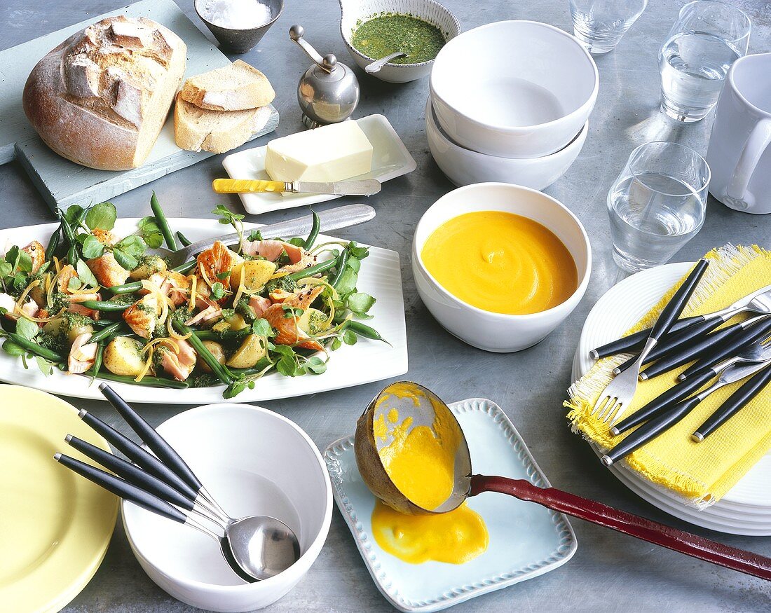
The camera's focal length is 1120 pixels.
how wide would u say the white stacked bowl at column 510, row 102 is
approximately 16.0 cm

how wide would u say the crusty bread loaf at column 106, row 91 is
approximately 14.9 cm

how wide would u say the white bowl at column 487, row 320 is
approximately 14.5 cm

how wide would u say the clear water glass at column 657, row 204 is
approximately 8.4 cm

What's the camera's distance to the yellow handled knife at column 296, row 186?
approximately 98.6 cm

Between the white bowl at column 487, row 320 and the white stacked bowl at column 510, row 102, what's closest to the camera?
the white bowl

